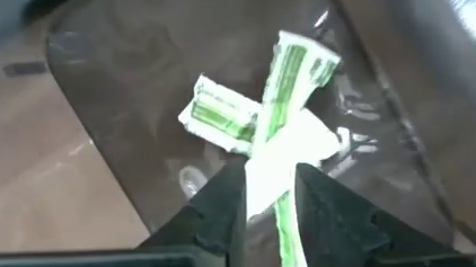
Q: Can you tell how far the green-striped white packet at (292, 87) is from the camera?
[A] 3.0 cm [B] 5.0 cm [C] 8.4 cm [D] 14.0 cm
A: D
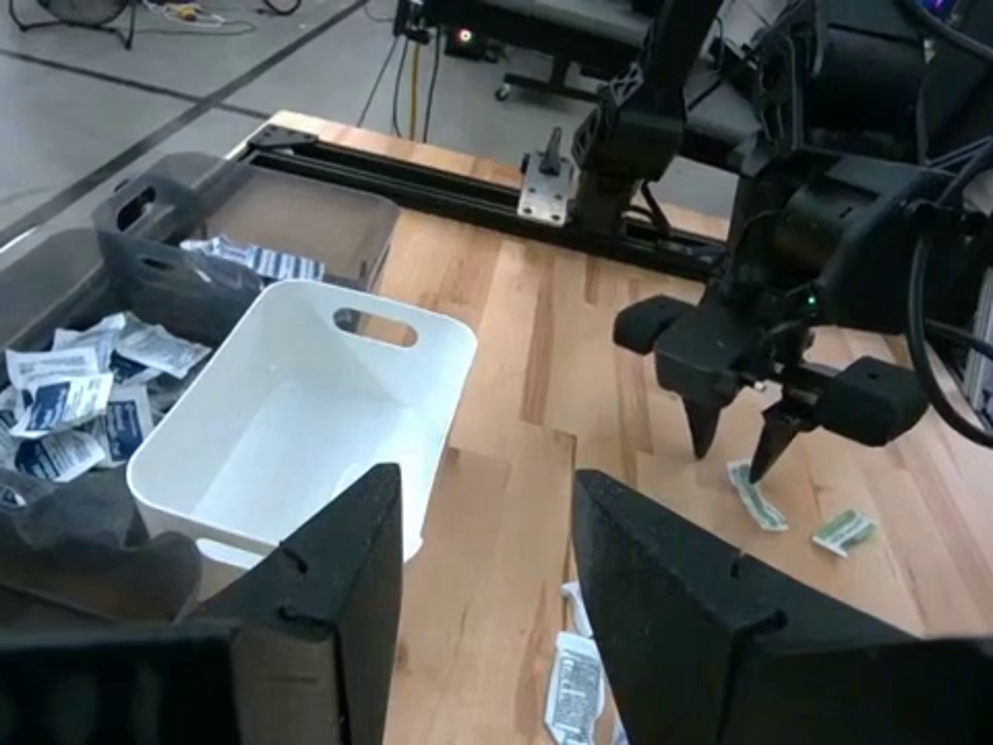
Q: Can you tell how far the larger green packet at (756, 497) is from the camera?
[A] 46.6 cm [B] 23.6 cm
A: A
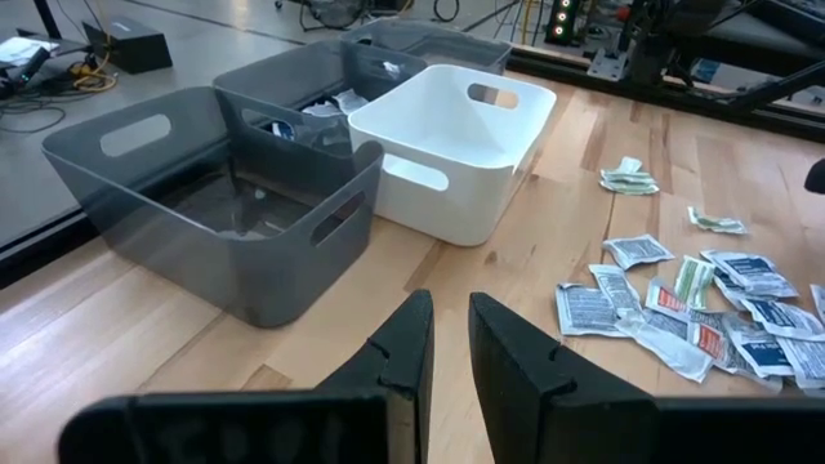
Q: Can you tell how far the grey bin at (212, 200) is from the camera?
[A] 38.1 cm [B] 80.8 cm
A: A
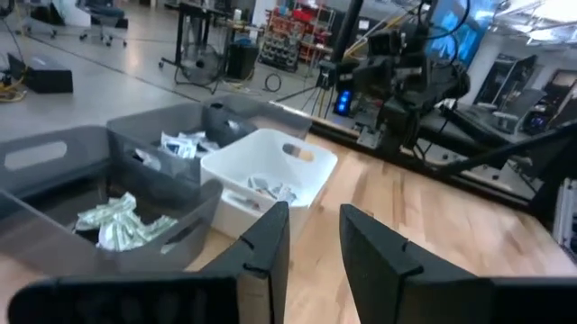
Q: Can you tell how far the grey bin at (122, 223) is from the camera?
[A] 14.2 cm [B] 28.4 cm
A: B
